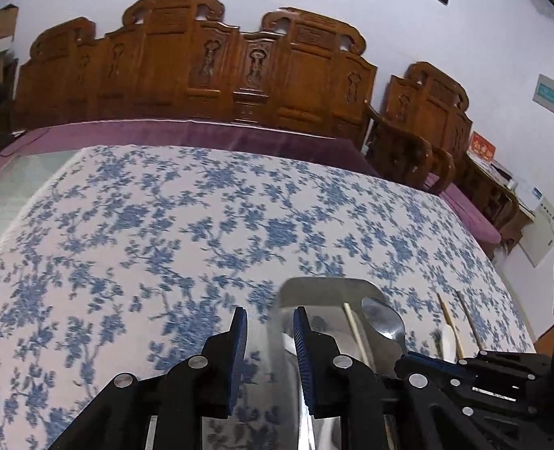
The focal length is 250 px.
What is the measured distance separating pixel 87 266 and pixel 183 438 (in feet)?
0.962

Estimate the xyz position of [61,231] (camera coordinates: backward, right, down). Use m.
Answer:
(-0.272, -0.321, -0.001)

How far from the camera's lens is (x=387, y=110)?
3.812ft

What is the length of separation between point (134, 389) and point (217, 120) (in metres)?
1.175

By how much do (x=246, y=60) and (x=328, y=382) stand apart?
48.64 inches

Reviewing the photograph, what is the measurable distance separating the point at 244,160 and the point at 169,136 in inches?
19.37

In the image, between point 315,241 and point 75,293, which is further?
point 315,241

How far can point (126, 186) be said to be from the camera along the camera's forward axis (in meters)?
0.384

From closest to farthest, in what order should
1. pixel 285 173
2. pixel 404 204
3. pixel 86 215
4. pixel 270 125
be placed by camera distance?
pixel 86 215, pixel 285 173, pixel 404 204, pixel 270 125

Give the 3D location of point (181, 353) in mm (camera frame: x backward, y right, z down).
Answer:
(-203, -92, 121)

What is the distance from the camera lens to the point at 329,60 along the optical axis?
1014 mm

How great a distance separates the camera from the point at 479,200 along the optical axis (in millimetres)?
1141

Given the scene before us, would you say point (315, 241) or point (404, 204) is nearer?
point (315, 241)

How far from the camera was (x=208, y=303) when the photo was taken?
0.255 m

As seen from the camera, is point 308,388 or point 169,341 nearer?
point 308,388

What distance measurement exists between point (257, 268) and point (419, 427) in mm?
276

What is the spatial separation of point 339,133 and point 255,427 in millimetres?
1242

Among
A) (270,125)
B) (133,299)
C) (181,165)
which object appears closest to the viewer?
(133,299)

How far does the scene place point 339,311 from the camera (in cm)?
27.8

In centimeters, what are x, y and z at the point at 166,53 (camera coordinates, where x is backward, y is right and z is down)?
(-89.0, -50.7, -83.0)

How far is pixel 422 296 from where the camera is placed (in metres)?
0.335

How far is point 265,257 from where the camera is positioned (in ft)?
1.072

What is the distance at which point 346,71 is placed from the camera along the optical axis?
3.433ft
